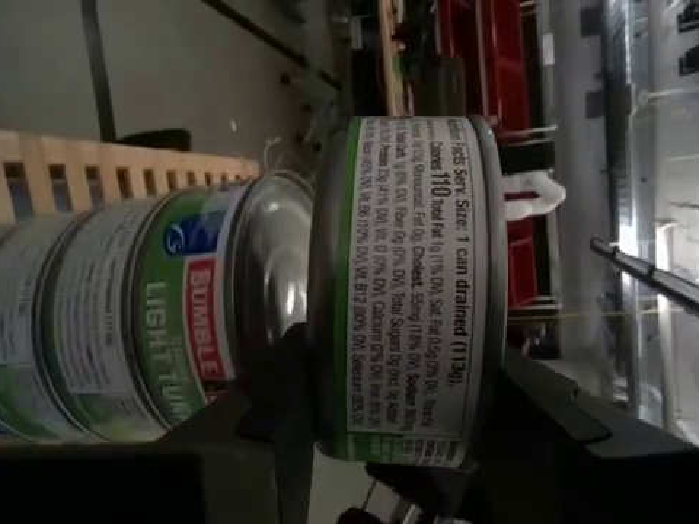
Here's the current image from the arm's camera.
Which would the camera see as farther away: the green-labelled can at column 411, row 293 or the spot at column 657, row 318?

the spot at column 657, row 318

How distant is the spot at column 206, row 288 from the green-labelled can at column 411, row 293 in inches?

roughly 2.3 inches

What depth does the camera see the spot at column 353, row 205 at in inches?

roughly 3.3 inches

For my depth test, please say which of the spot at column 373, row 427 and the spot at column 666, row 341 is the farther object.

the spot at column 666, row 341

